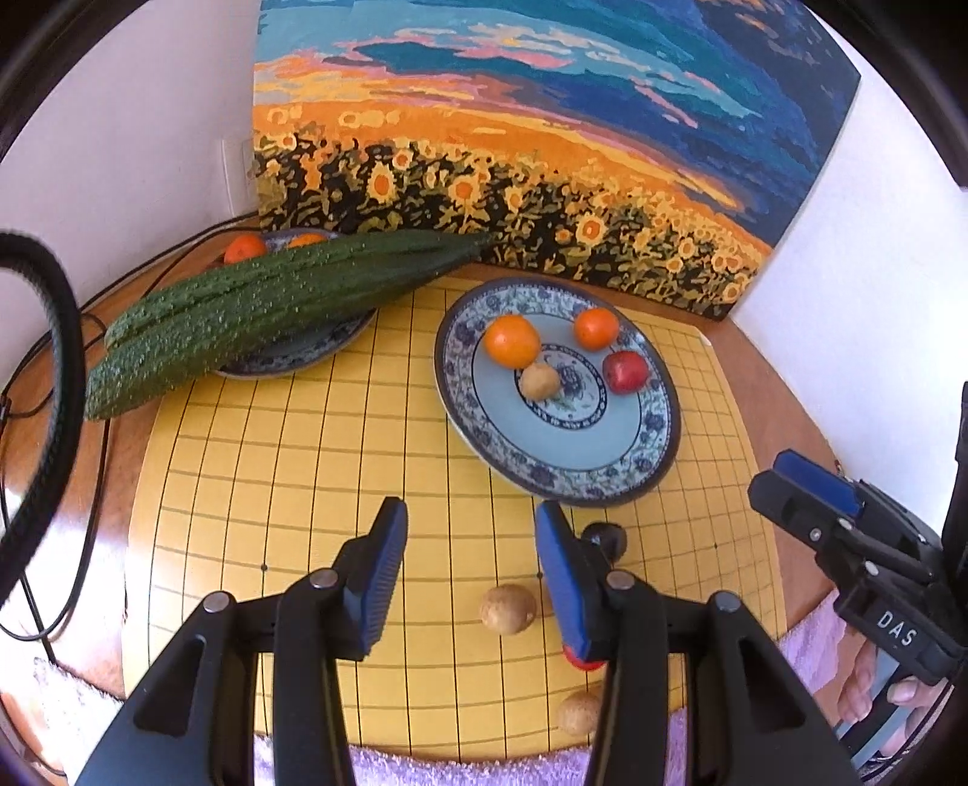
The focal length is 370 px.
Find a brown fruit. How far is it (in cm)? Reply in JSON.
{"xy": [539, 380], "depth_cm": 21.5}
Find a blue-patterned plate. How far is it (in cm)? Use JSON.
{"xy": [580, 487], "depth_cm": 19.9}
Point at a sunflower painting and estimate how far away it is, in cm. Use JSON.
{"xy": [515, 151], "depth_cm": 21.7}
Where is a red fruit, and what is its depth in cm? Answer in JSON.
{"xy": [626, 372], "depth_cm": 22.7}
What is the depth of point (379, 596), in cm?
8.1
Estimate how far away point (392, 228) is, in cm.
26.6
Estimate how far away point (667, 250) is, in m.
0.285
